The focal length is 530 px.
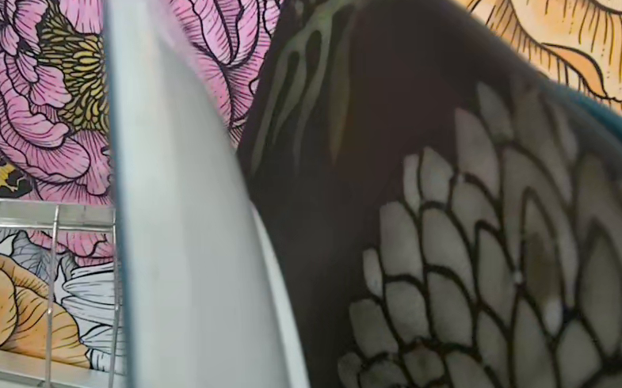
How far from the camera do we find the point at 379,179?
12.0 centimetres

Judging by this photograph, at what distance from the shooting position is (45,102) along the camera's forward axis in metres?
0.39

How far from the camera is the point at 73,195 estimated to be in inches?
16.93

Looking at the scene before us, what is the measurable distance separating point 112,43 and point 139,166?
0.072 feet

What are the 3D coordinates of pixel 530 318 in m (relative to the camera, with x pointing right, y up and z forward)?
(0.036, -0.019, 0.088)

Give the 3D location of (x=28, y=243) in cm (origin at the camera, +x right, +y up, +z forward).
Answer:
(-24.8, -4.1, 45.8)

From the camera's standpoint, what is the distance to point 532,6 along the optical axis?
35.2 centimetres

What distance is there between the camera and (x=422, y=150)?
107 millimetres

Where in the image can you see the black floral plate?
(539,355)

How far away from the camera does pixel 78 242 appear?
18.00 inches

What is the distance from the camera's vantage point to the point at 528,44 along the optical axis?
365 mm

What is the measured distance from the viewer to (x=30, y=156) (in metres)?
0.41
